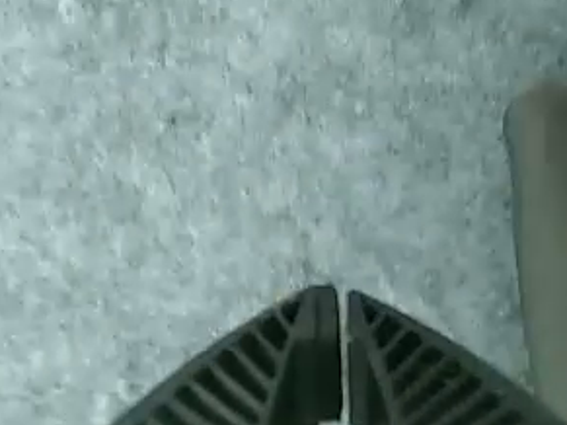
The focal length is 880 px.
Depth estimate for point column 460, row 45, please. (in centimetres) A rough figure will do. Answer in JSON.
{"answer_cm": 22}
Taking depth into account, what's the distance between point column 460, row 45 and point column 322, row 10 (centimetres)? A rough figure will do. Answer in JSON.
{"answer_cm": 4}
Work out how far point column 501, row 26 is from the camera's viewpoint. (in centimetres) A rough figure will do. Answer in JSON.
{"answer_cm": 22}
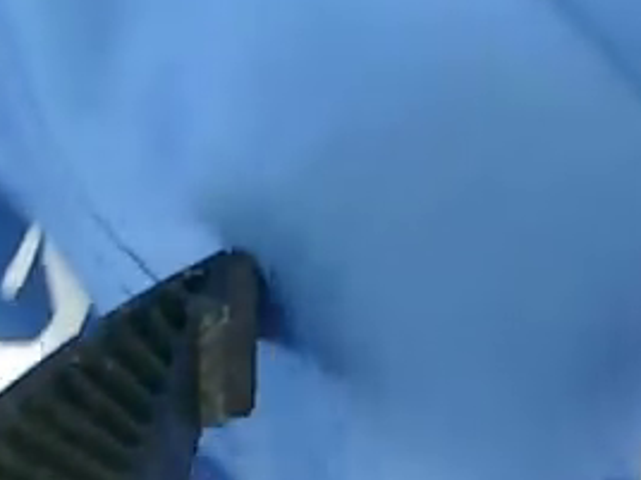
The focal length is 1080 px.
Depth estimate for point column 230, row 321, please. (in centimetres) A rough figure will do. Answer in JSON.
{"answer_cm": 12}
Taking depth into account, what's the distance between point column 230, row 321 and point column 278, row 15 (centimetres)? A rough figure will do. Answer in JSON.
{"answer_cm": 3}
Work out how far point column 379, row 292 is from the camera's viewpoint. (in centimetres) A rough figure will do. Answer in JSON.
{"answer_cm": 13}
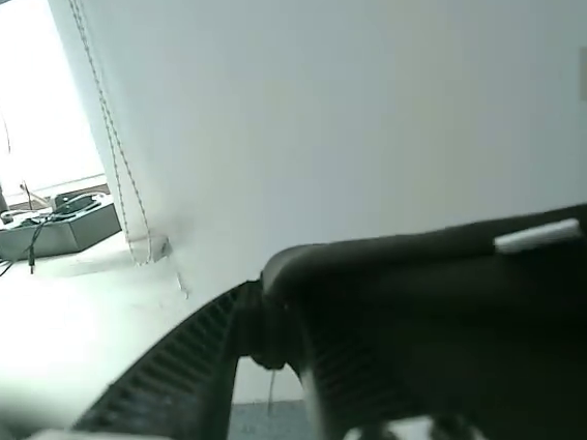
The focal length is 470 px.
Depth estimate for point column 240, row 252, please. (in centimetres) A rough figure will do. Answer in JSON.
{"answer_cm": 61}
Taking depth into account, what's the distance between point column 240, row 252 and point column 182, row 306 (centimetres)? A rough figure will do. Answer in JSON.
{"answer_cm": 12}
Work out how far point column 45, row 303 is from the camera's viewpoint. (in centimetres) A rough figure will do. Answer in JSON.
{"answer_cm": 70}
